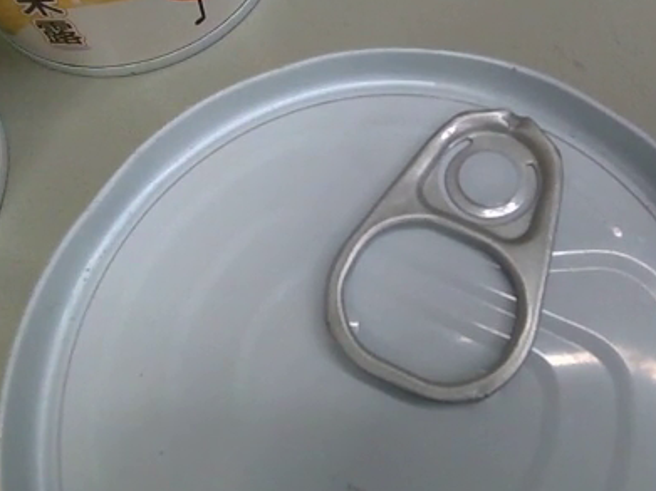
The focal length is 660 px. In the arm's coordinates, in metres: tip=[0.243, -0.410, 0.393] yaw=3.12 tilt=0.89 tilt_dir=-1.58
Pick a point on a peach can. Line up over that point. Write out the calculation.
Peach can: at (401, 349)
Going straight down, the gripper lands at: (402, 435)
Error right in the image ≈ 0.000 m
Error up in the image ≈ 0.006 m
Image right, in the arm's axes = (cos(yaw), sin(yaw)) = (cos(3.12), sin(3.12)) = (-1.000, 0.022)
Image up, in the arm's axes = (-sin(yaw), cos(yaw)) = (-0.022, -1.000)
Move = error right · image right + error up · image up = 0.000 · (-1.000, 0.022) + 0.006 · (-0.022, -1.000) = (0.000, -0.006) m
Goal = tip + move = (0.243, -0.410) + (0.000, -0.006) = (0.243, -0.416) m
Length of the move = √(0.000² + (-0.006)²) = 0.006 m
Lined up before moving (within 0.02 m)? 0.006 < 0.02, so yes
